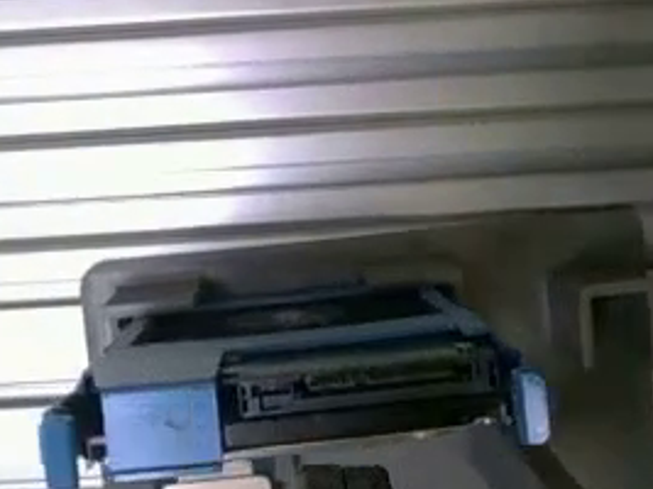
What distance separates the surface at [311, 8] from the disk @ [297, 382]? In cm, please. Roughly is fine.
About 18 cm
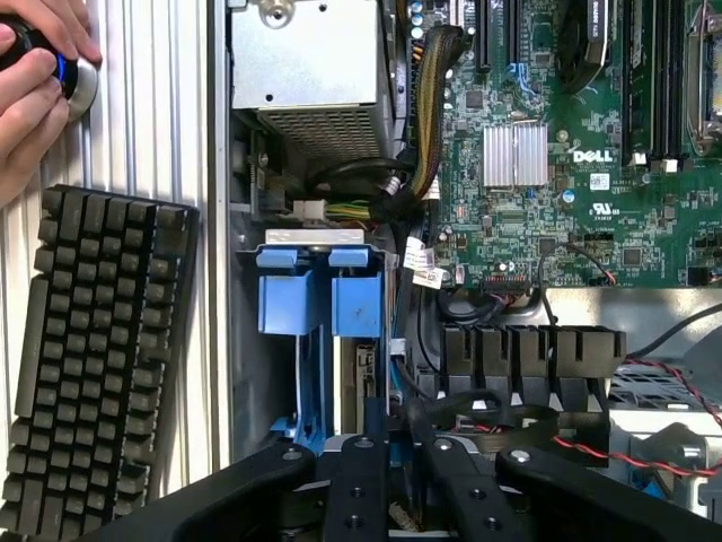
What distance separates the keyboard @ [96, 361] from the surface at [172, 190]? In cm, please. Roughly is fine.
About 15 cm
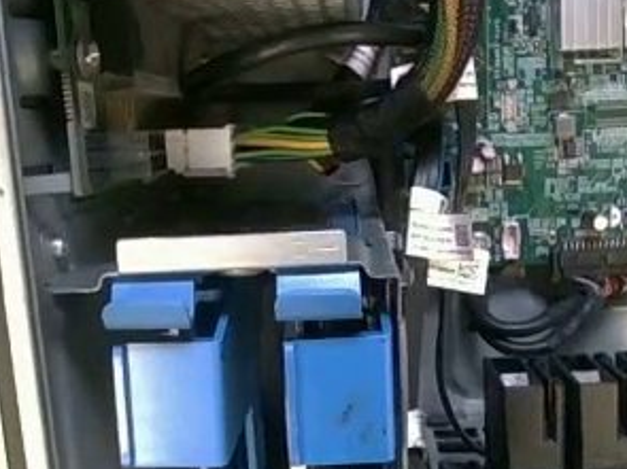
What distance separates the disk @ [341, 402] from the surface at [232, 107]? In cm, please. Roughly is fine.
About 13 cm
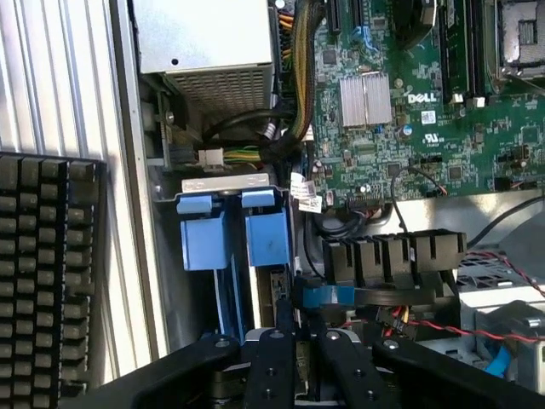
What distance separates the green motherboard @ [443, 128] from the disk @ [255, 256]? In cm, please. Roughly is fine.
About 24 cm
